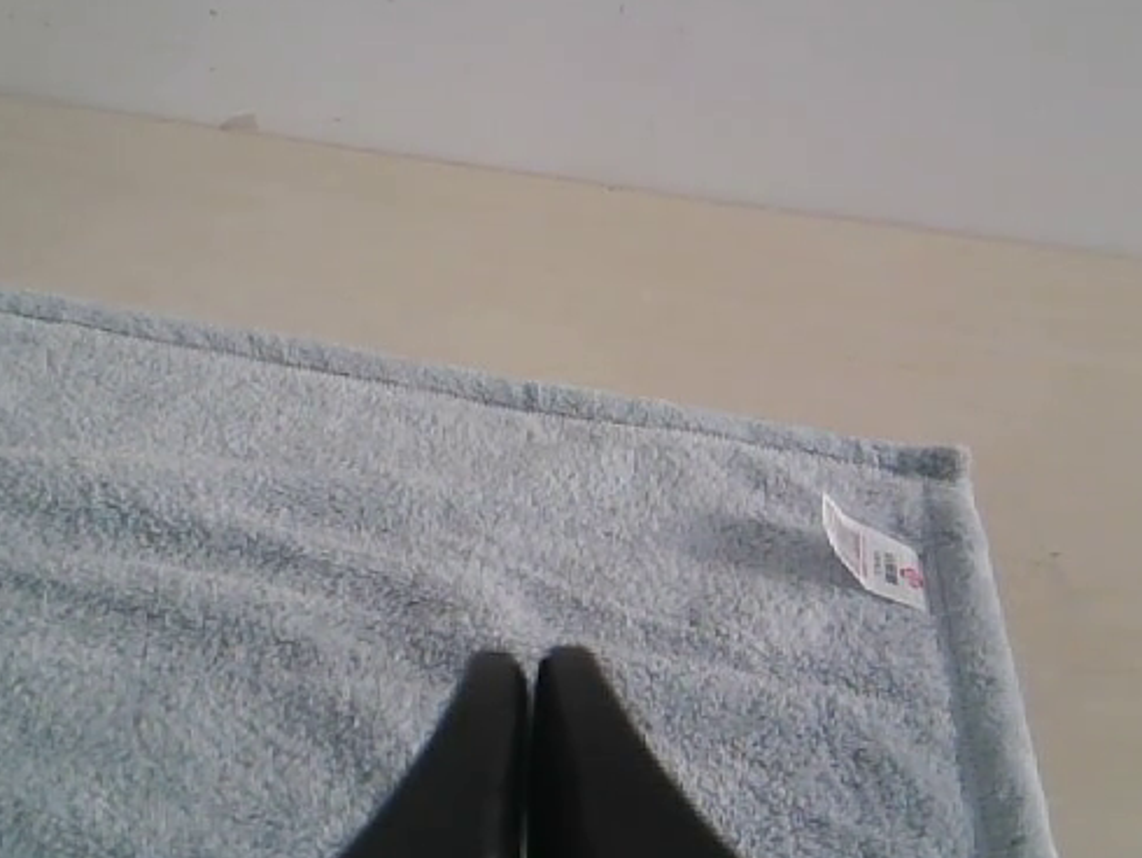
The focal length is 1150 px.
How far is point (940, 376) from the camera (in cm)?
53.7
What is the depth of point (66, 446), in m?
0.419
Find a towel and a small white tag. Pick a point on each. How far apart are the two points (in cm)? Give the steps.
Towel: at (152, 546), depth ≈ 38.4 cm
Small white tag: at (872, 551), depth ≈ 41.9 cm
Difference in the image plane ≈ 25.0 cm
Depth difference = 41.9 − 38.4 = 3.5 cm
Total distance = √(difference in the image plane² + depth difference²) = √(25.0² + 3.5²) = 25.2 cm
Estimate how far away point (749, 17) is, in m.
0.610
